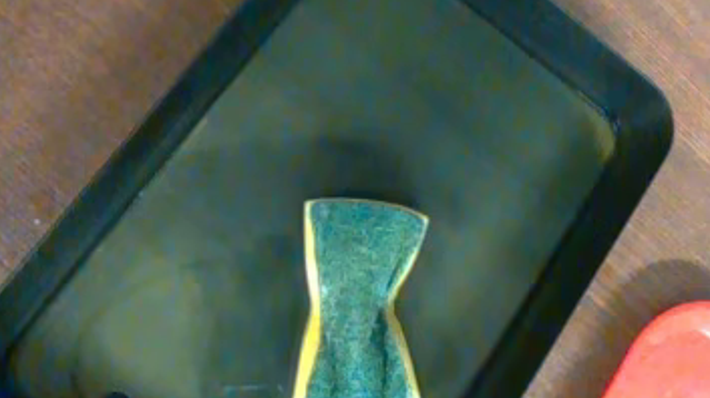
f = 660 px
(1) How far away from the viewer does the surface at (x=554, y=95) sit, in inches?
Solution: 12.8 in
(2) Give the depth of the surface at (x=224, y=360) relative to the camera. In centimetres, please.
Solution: 29.5 cm
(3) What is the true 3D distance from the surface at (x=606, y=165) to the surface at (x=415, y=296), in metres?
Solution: 0.120 m
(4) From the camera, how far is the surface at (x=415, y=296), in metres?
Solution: 0.308 m
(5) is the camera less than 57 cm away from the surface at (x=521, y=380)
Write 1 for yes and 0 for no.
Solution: 1
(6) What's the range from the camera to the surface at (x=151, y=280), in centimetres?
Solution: 29.5 cm
